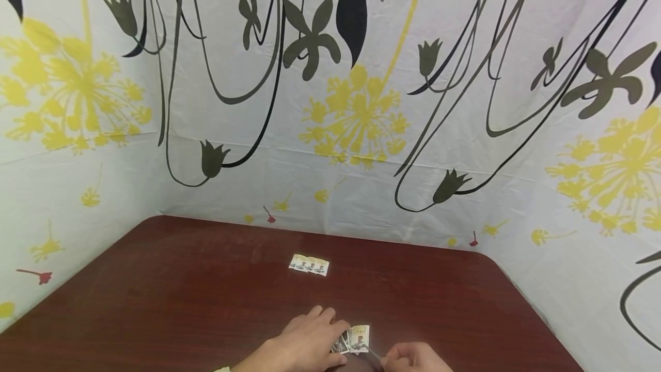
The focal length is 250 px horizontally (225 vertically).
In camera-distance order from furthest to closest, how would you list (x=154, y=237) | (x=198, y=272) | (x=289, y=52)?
(x=154, y=237), (x=198, y=272), (x=289, y=52)

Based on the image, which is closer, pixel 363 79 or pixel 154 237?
pixel 363 79

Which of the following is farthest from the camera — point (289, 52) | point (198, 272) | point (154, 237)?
point (154, 237)

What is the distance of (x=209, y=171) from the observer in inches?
24.36

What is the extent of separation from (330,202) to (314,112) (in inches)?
10.38

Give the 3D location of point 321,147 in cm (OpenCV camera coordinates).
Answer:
(-0.8, -9.8, 57.7)

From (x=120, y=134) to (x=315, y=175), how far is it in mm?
442

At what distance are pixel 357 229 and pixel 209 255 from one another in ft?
1.292

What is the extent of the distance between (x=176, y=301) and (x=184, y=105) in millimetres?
450

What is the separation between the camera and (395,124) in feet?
1.823

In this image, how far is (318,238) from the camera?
70.1 centimetres

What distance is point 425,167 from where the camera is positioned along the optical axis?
0.607 meters

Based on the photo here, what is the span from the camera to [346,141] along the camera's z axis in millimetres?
575

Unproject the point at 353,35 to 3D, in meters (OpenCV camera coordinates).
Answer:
(0.054, -0.312, 0.461)

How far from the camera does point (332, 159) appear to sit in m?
0.593

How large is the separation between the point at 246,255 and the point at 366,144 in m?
0.419

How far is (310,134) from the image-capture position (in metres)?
0.562

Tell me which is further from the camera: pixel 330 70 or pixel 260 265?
pixel 260 265

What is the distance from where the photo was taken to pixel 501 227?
687mm

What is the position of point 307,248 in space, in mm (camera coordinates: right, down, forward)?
(-48, 186, 660)

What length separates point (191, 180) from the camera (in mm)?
631

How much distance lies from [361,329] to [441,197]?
40.6 centimetres

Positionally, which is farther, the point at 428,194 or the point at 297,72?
the point at 428,194
